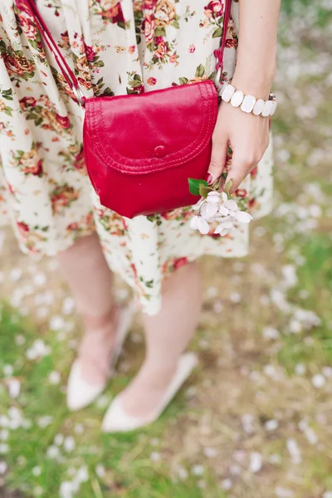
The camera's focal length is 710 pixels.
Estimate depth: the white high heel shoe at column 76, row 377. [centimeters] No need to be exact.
136

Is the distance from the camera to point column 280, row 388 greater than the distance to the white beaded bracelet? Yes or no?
Yes.

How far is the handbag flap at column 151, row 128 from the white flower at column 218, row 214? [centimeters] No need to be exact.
12

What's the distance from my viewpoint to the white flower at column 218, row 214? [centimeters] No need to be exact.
80

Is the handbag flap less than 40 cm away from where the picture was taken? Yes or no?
No.

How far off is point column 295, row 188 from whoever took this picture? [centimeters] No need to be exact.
179

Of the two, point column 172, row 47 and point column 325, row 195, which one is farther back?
point column 325, row 195

